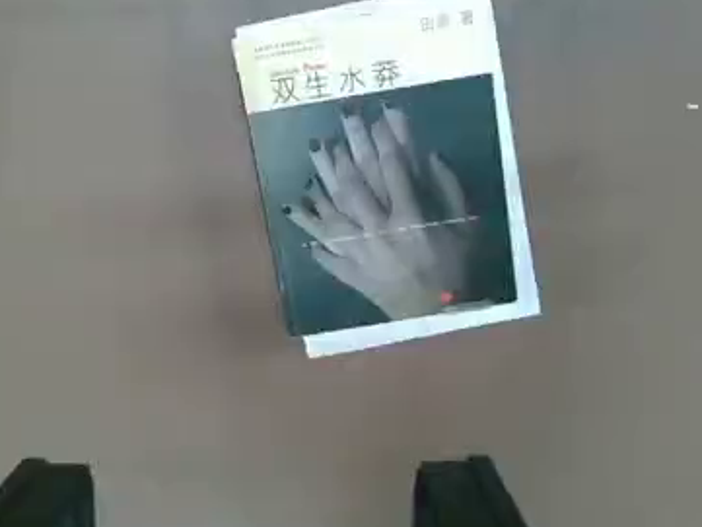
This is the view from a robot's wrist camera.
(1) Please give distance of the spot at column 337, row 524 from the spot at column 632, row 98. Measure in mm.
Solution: 412 millimetres
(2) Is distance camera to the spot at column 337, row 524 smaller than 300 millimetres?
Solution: no
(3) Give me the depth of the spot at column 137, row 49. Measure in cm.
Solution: 53.2 centimetres
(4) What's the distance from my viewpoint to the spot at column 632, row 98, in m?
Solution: 0.563 metres
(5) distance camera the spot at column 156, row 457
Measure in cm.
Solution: 61.2 centimetres
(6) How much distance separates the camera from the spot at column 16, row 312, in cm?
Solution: 57.5 centimetres
